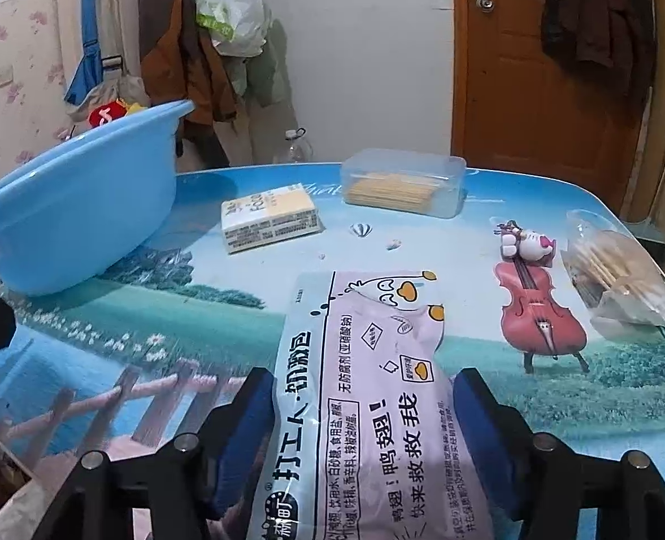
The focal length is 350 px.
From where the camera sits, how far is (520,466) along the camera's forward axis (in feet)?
0.202

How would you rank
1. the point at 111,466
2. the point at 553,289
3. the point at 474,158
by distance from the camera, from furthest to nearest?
the point at 474,158
the point at 553,289
the point at 111,466

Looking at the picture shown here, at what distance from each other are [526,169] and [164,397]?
5.256ft

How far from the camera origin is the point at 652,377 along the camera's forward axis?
104mm

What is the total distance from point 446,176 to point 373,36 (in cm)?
134.4

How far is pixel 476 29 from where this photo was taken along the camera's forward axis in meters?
1.053

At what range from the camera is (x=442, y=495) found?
0.269 ft

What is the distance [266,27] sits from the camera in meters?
1.071

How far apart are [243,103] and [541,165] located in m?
1.370

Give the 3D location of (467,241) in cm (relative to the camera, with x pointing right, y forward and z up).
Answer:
(8.7, 21.2, 1.9)

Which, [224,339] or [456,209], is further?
[456,209]

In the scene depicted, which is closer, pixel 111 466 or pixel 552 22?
pixel 111 466

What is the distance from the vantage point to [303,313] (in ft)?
0.507

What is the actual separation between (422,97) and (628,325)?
143.3 centimetres

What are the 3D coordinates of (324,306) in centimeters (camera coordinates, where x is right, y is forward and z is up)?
(-0.4, 15.8, -1.7)

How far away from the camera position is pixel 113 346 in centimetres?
15.8

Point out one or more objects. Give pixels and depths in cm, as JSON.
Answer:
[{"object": "picture-printed table", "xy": [644, 392], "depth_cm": 9.9}, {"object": "red violin toy", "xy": [538, 306], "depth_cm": 15.5}]

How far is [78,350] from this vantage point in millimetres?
156
